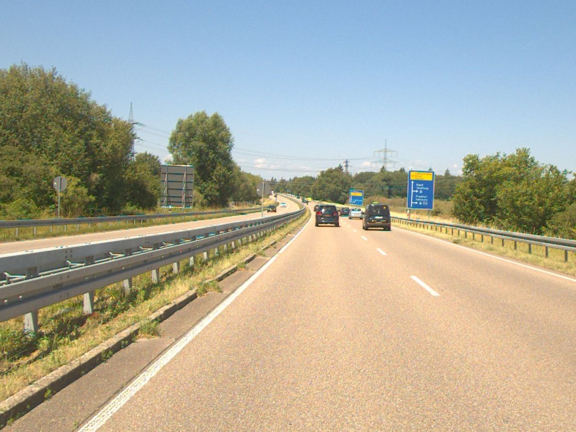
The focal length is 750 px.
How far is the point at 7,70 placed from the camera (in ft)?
177

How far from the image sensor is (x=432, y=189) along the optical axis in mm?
70807

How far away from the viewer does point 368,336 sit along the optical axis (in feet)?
30.1

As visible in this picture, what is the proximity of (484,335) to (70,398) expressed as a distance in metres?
5.16

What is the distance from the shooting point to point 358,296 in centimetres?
1333

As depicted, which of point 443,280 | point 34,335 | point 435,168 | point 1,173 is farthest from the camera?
point 435,168

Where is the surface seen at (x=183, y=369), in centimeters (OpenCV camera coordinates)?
(-99, 139, 728)

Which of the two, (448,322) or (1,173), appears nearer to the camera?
(448,322)

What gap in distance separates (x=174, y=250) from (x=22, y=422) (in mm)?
8708

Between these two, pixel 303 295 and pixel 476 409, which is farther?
pixel 303 295

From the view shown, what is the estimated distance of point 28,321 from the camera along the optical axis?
27.6 ft

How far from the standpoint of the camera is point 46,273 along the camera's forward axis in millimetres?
9578

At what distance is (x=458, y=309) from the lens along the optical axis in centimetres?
1153

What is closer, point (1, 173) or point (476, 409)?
point (476, 409)

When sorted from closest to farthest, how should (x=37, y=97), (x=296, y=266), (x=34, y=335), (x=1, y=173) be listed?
(x=34, y=335), (x=296, y=266), (x=1, y=173), (x=37, y=97)

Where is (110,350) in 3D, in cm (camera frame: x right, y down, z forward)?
(-178, 129, 777)

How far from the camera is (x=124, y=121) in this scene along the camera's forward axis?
70.0 metres

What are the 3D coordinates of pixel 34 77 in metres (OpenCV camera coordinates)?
(-17.69, -9.25, 54.14)

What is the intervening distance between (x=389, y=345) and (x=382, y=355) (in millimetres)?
628

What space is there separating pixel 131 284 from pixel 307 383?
254 inches

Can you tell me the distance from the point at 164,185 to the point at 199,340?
216ft

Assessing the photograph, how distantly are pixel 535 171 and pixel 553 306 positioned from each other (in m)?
32.7

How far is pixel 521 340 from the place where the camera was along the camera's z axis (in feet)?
29.0
